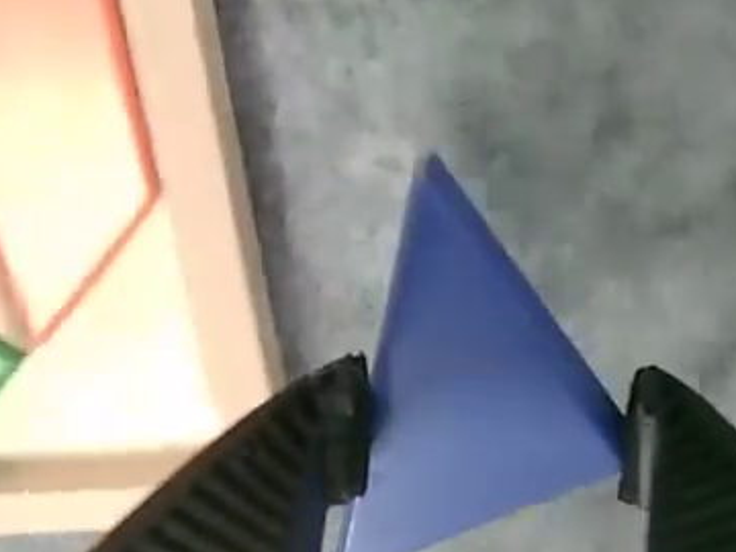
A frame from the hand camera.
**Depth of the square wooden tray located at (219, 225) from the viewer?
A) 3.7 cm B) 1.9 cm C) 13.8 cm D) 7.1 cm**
C)

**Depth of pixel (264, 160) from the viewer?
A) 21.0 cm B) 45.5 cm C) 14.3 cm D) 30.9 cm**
C)

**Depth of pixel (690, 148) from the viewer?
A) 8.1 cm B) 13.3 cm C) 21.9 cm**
B)

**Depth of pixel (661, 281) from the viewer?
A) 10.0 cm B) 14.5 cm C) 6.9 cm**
B)

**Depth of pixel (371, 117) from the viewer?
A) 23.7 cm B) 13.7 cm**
B)

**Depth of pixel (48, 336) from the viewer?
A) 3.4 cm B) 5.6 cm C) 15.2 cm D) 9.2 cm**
C)

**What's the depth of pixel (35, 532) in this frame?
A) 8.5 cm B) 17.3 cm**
B)

